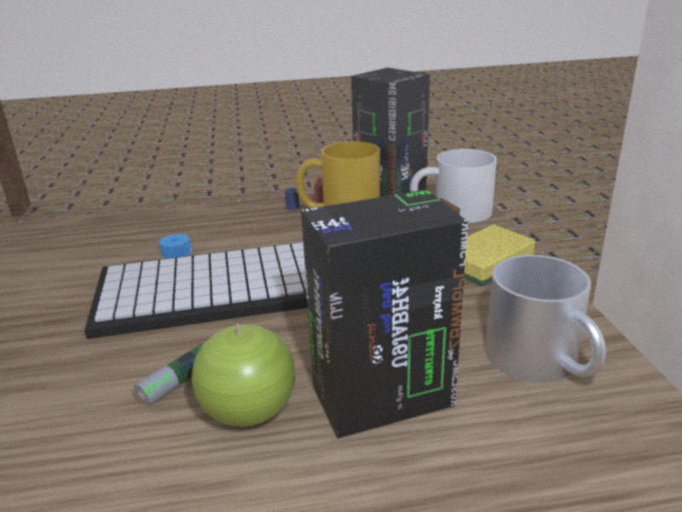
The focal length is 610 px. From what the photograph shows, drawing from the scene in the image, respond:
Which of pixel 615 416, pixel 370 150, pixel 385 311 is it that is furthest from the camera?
pixel 370 150

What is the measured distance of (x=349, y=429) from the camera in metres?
0.469

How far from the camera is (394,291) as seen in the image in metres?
0.425

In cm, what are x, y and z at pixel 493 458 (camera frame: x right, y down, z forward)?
(11.1, 14.7, 44.7)

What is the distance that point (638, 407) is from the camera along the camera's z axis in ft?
1.604

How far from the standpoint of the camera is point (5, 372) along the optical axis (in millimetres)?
557

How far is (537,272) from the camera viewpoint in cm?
55.6

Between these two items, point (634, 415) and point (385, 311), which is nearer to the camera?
point (385, 311)

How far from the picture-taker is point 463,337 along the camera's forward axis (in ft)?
1.904

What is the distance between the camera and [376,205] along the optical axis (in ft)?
1.470

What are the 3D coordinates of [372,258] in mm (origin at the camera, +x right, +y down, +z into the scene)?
(21, 1, 407)

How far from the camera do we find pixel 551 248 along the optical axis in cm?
224.4

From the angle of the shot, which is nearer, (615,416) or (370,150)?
(615,416)

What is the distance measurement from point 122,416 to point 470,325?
32.5 cm

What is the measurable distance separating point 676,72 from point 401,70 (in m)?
0.380

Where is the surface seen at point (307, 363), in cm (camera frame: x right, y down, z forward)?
(-3.0, 9.7, 55.3)

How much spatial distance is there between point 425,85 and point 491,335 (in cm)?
36.9

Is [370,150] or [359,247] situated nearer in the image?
[359,247]

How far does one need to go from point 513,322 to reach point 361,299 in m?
0.156

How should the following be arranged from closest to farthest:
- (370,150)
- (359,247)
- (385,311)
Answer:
(359,247)
(385,311)
(370,150)

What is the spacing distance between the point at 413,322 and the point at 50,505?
28.2 cm

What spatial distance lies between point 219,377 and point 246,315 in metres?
0.178

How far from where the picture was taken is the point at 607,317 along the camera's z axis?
106.9 cm
